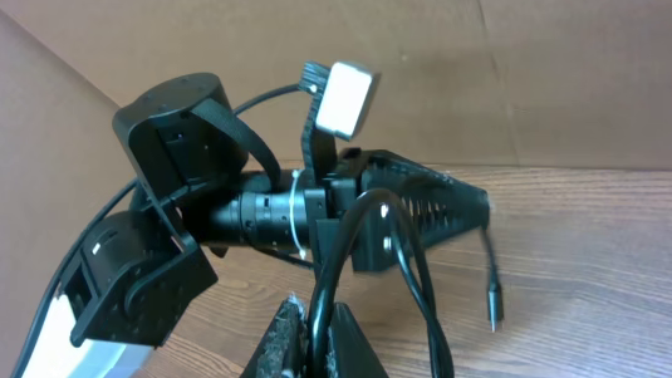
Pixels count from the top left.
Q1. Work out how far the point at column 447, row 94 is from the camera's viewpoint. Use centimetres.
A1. 50.8

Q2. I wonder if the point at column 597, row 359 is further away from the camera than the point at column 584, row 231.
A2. No

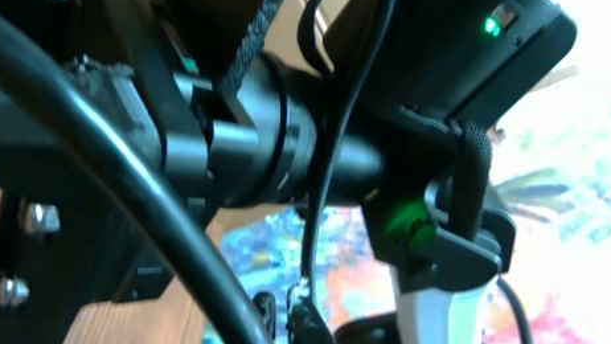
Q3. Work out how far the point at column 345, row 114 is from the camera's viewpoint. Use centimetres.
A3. 15.6

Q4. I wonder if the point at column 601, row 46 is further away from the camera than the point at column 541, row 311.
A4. No

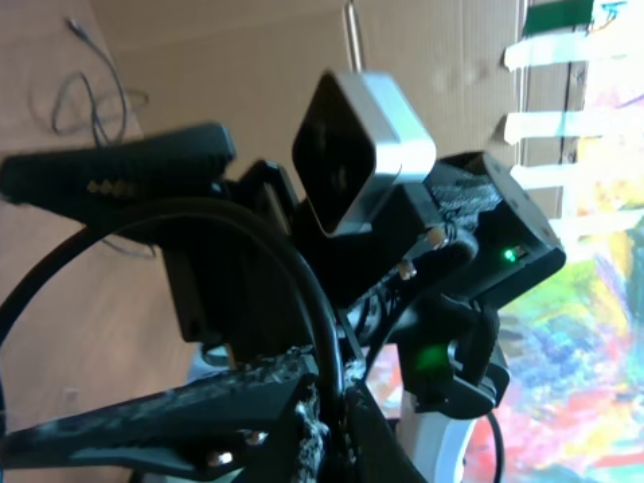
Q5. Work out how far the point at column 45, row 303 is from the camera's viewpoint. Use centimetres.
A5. 55.2

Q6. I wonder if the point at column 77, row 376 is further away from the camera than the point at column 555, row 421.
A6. No

